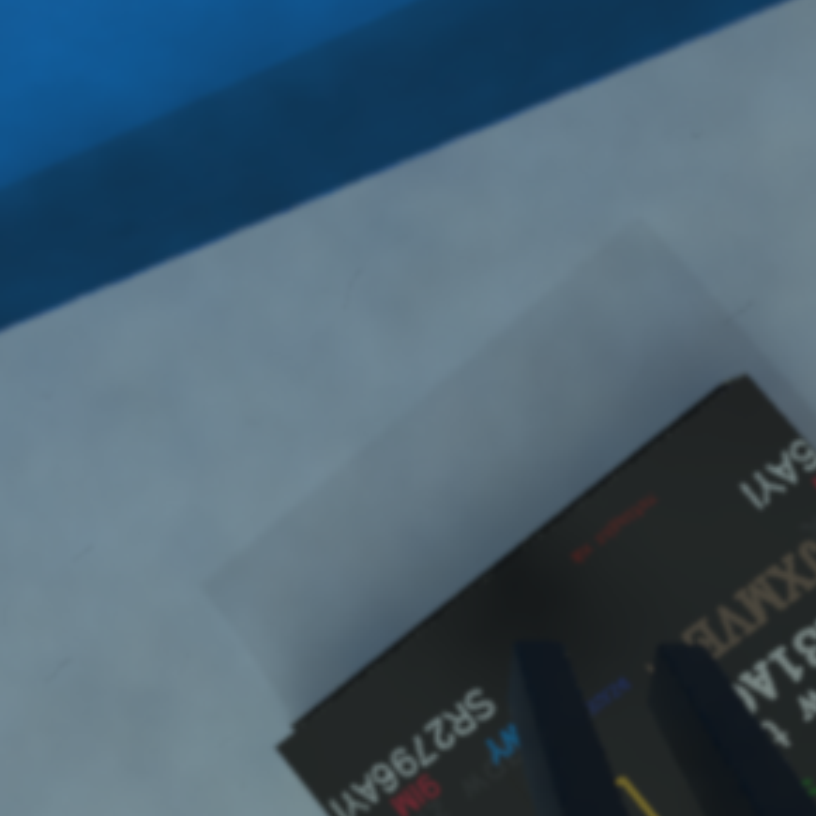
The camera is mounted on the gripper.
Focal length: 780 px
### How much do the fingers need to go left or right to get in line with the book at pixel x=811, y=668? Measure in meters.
right: 0.077

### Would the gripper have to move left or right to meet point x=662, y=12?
right

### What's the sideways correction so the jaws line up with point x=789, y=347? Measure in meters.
right: 0.080

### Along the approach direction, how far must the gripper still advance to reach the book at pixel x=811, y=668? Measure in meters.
0.077

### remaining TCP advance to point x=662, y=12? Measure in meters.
0.267

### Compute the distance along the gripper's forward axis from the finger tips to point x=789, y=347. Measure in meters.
0.125

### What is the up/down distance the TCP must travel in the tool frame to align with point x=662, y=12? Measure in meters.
up: 0.124

